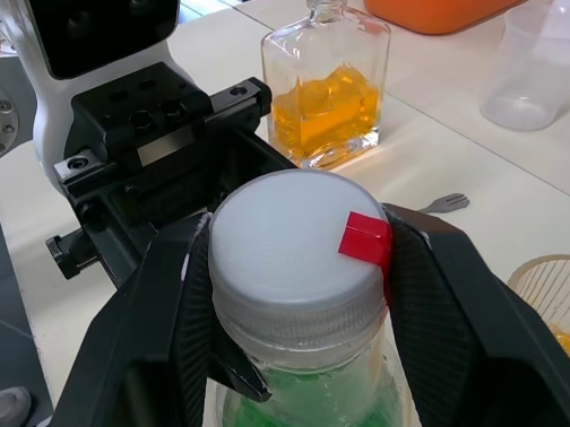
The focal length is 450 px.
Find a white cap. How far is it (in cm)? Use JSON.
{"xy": [301, 304], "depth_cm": 7.6}
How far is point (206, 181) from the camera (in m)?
0.159
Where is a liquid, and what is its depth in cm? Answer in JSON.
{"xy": [326, 118], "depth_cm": 36.6}
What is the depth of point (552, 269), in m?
0.208
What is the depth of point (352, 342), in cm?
8.3
